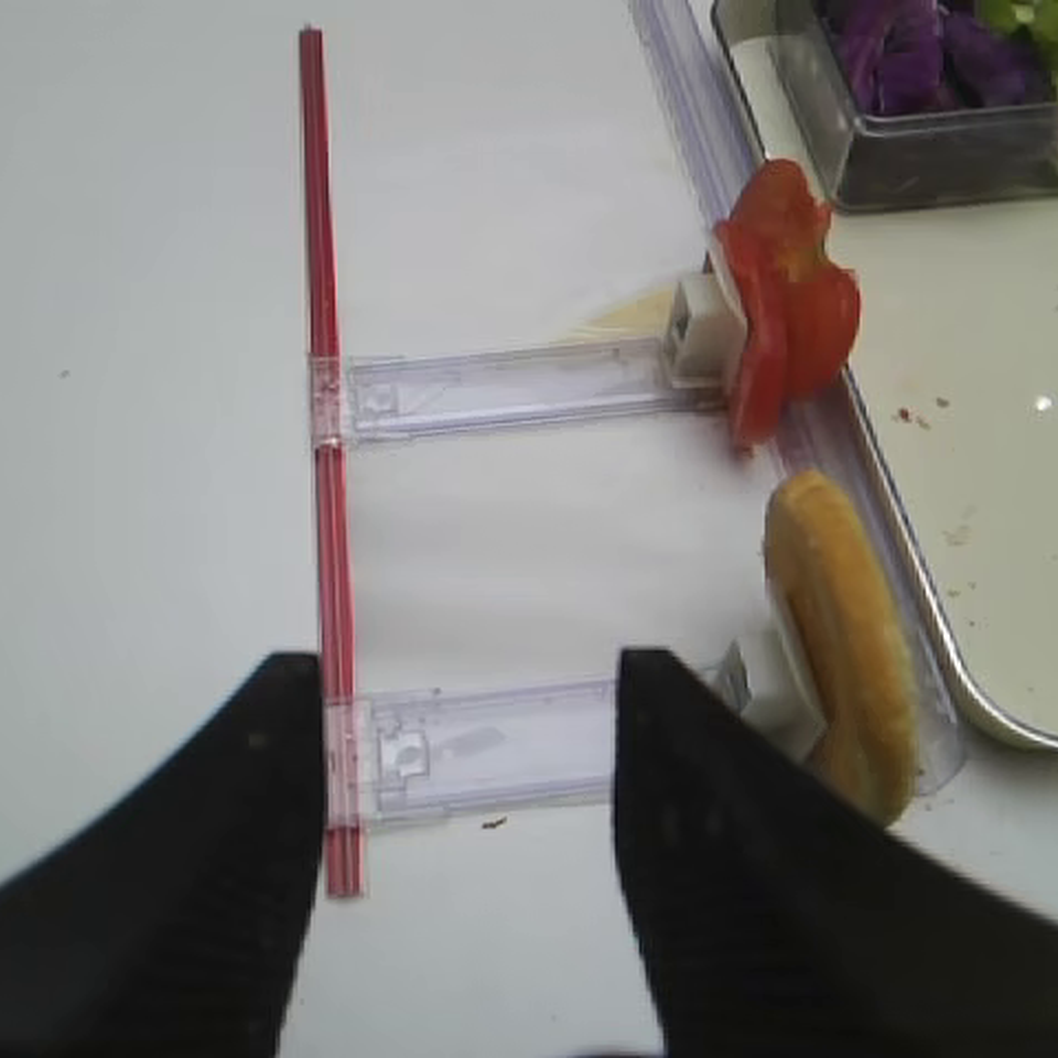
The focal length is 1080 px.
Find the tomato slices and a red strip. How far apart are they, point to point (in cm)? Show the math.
Tomato slices: at (785, 298), depth ≈ 36.5 cm
Red strip: at (325, 441), depth ≈ 39.5 cm
Offset across the image ≈ 16.6 cm
Depth offset = 39.5 − 36.5 = 3.0 cm
Straight-line distance = √(offset across the image² + depth offset²) = √(16.6² + 3.0²) = 16.9 cm
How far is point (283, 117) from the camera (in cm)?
49.3
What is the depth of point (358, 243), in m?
0.449
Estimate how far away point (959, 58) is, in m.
0.455
